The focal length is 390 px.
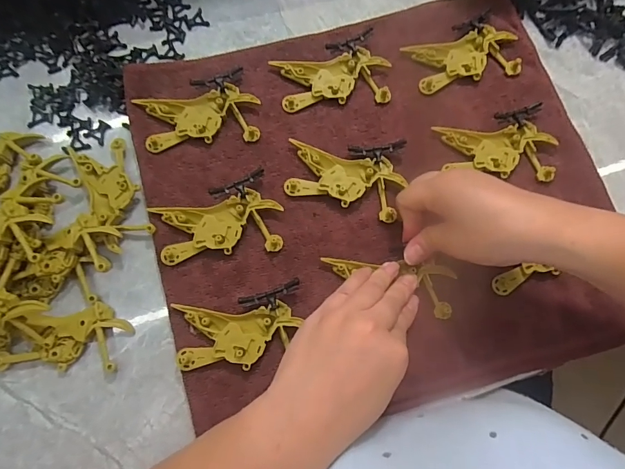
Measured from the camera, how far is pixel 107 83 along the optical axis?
0.351 meters

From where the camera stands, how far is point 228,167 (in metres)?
0.340

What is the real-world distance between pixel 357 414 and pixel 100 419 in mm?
203

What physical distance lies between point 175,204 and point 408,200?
19.2cm

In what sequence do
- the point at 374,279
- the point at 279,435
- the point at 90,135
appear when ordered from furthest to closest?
the point at 90,135
the point at 374,279
the point at 279,435

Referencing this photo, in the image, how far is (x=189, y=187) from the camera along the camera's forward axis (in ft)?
1.101

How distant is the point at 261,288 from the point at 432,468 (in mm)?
171

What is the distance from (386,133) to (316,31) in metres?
0.128

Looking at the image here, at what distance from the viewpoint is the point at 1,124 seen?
0.346 meters

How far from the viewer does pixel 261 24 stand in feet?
1.264

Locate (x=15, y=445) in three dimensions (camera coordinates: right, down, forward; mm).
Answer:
(-226, 161, 297)

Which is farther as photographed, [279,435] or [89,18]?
[89,18]

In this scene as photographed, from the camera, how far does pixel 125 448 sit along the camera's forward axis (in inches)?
11.64

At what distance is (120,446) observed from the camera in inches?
11.64

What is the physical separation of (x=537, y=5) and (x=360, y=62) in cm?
19.9

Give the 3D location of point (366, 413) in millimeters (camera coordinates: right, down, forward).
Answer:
(33, 109, 238)

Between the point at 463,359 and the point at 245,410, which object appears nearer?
the point at 245,410

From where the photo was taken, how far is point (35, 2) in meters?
0.372

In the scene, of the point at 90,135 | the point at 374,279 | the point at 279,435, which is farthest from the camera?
the point at 90,135

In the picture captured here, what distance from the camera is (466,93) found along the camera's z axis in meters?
0.368

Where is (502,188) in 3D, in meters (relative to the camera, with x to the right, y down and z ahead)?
(0.125, -0.030, 0.258)

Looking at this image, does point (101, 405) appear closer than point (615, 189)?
Yes

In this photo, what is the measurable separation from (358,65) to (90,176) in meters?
0.256
